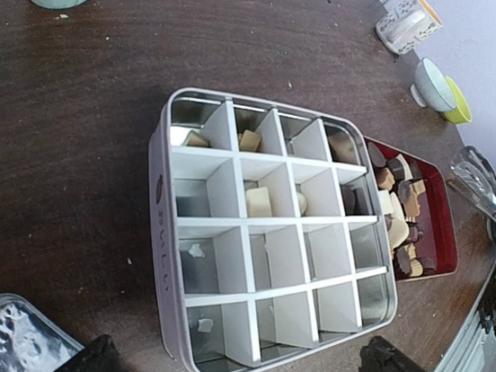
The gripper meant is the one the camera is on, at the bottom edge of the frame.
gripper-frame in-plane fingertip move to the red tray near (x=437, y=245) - 29.0 centimeters to the right and 12.9 centimeters down.
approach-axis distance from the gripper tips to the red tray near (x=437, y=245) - 25.4 centimeters.
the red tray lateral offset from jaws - 29.0 centimeters to the right.
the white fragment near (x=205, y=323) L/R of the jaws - Left.
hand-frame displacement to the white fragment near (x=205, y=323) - 2.5 centimeters to the left, 7.5 centimeters down and 8.3 centimeters forward.
